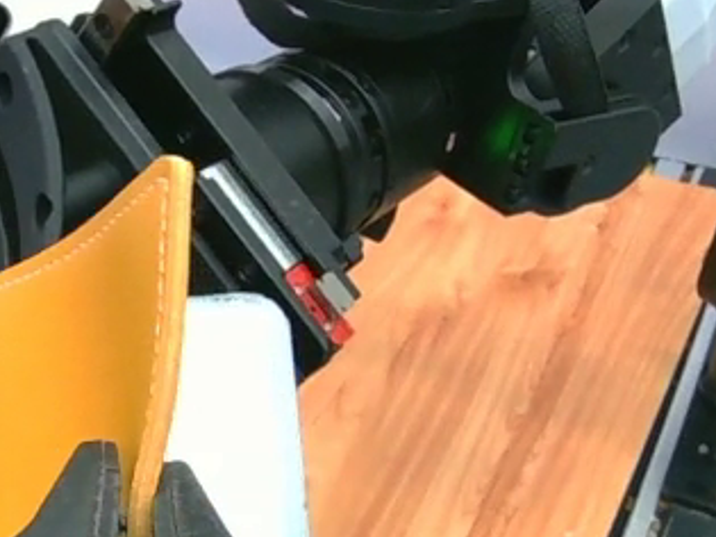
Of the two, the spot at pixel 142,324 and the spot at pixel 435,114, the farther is the spot at pixel 435,114.
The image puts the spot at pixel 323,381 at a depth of 68 cm.
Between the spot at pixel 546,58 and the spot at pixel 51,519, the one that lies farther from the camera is the spot at pixel 546,58.
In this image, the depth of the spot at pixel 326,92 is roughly 27 cm.
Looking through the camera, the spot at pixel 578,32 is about 30 cm away.
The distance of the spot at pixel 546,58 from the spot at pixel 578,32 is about 1 cm.
